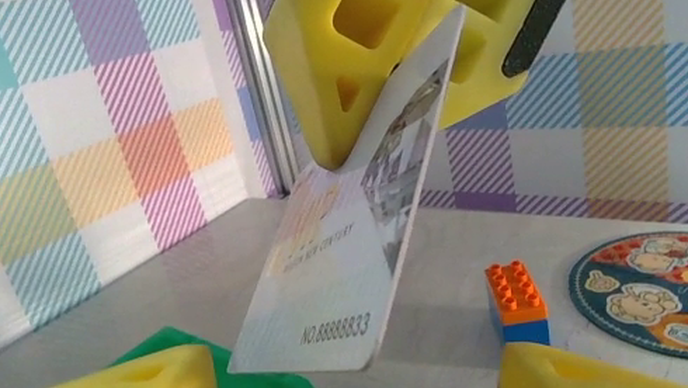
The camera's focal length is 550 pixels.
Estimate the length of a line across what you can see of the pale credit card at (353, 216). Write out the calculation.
Real size ~ 5.5 cm
Edge pixels: (298, 372), (413, 52)
Size in the image = sqrt((413 - 298)**2 + (372 - 52)**2) = 340 px
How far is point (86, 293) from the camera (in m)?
0.657
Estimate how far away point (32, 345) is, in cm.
56.9
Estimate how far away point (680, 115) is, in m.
0.573
